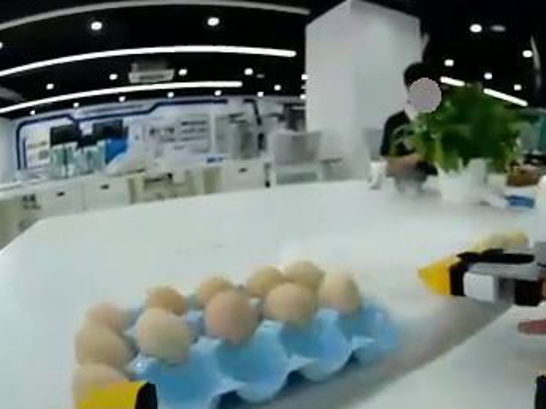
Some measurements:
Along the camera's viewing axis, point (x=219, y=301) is 23.3 centimeters out.
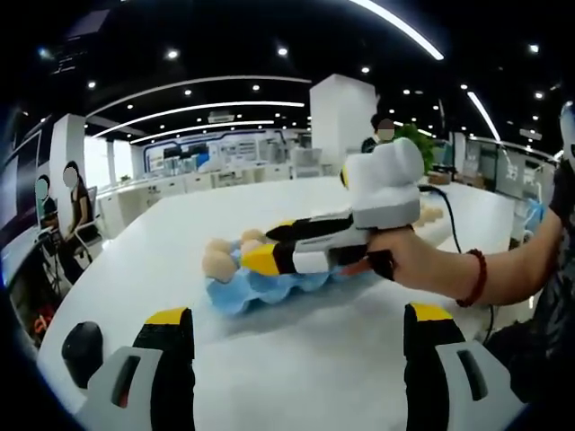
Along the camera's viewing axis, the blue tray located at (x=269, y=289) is 20.1 centimeters out.
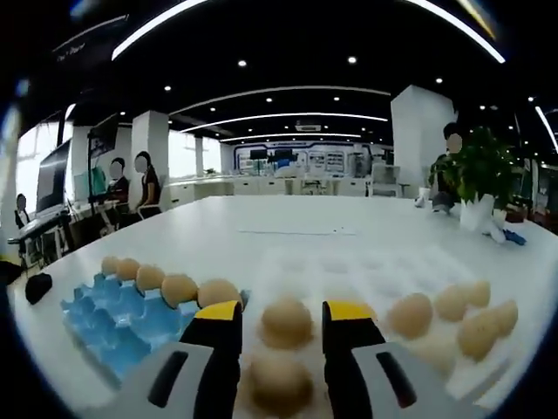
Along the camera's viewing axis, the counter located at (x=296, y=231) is 43.7 centimeters out.
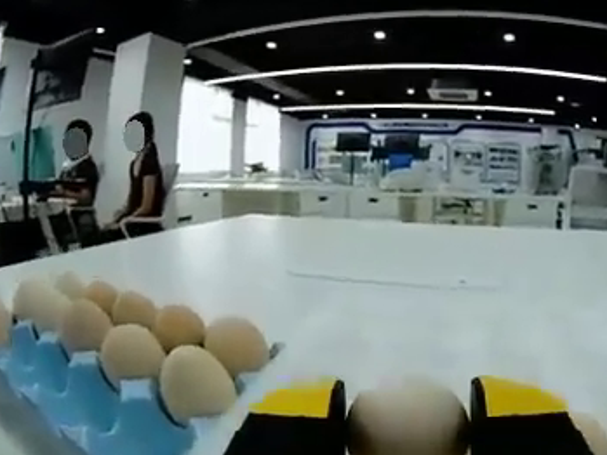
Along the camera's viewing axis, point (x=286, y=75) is 563.3 centimeters out.
